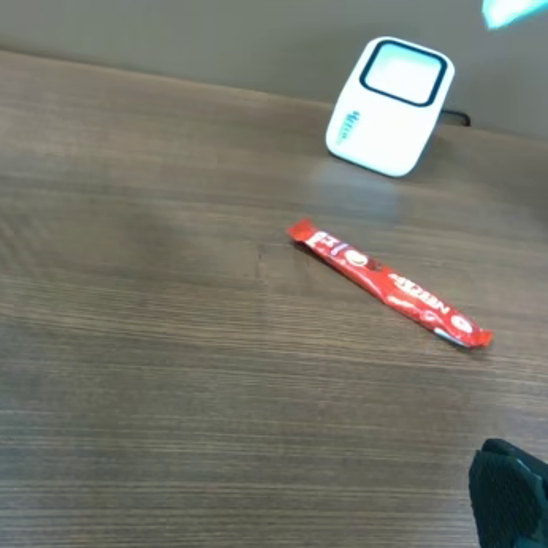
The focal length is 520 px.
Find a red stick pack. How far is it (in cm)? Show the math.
Location: (395, 290)
Edge pixels: (292, 228), (486, 345)
Size in pixels = √((486 − 292)² + (345 − 228)²) = 227 px
Real size ≈ 15.6 cm
Depth = focal length × real size ÷ size in pixels = 520 × 15.6 ÷ 227 = 35.7 cm
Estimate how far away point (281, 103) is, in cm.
57.5
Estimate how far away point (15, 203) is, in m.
0.369
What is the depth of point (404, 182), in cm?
49.0
